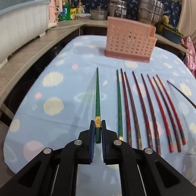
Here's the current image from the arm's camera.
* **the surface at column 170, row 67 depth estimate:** 348 millimeters
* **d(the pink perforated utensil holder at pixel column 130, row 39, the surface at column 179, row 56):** 934 millimeters
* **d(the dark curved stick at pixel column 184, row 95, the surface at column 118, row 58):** 272 millimeters
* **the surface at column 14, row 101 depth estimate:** 427 millimeters
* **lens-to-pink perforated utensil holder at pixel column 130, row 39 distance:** 282 millimeters
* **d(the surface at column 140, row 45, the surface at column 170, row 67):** 191 millimeters
